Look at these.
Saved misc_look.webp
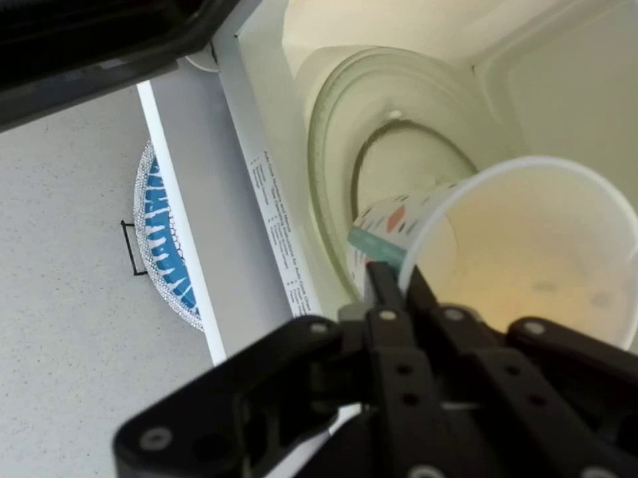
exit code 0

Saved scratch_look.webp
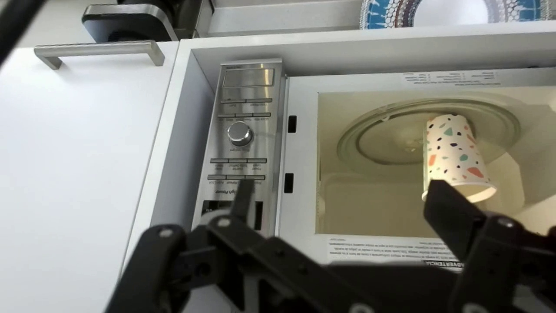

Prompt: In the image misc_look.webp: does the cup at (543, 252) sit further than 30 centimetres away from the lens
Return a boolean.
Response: False

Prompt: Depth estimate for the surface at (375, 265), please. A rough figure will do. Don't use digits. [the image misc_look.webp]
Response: Sixteen centimetres

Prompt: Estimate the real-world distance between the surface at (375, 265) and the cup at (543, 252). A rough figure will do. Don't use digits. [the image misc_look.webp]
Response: Eight centimetres

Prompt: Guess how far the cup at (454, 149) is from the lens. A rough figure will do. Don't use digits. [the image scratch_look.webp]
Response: Forty-three centimetres

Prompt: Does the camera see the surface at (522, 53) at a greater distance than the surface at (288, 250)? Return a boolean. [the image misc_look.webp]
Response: True

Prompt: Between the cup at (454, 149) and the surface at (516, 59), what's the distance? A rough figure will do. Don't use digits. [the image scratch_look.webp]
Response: Fourteen centimetres

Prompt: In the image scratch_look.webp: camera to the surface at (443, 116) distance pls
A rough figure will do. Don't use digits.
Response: Forty-six centimetres

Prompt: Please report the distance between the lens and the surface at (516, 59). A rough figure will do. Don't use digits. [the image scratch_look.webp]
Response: Forty-three centimetres

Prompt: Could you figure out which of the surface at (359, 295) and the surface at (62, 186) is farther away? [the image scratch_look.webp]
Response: The surface at (62, 186)

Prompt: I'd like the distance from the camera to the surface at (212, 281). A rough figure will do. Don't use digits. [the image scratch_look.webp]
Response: Eleven centimetres

